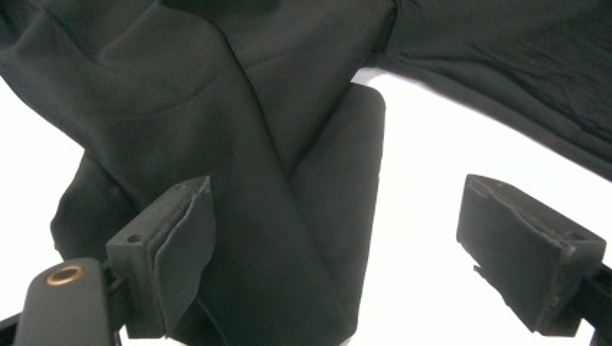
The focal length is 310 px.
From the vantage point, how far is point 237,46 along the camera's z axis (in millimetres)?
174

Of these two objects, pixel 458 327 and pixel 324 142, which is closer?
pixel 458 327

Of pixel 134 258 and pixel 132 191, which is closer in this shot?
pixel 134 258

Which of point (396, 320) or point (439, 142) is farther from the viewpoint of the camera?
point (439, 142)

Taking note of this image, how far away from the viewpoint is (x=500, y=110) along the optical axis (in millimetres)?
176

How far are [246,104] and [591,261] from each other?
5.49 inches

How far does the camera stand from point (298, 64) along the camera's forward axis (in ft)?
0.560

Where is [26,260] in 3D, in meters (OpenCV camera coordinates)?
(-0.103, 0.033, 0.115)

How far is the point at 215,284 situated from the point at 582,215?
0.176 meters

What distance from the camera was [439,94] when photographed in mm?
177

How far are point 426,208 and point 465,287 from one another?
37mm

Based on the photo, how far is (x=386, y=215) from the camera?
0.461ft

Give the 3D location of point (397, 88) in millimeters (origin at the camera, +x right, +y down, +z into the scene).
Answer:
(53, -47, 176)

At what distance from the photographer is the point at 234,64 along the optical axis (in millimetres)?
167

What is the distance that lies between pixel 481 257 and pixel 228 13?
6.95 inches

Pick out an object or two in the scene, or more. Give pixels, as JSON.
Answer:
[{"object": "leg", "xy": [318, 216]}]

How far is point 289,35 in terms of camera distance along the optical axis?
0.177 meters

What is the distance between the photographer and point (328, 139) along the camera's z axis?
163mm
